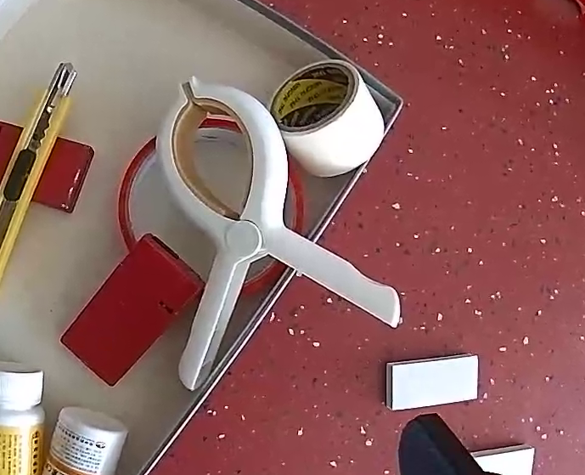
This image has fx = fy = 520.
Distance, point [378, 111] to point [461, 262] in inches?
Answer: 3.9 inches
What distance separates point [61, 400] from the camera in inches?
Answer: 8.9 inches
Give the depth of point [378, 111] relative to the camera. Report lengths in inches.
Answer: 9.5 inches
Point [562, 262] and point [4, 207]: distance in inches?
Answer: 12.4 inches
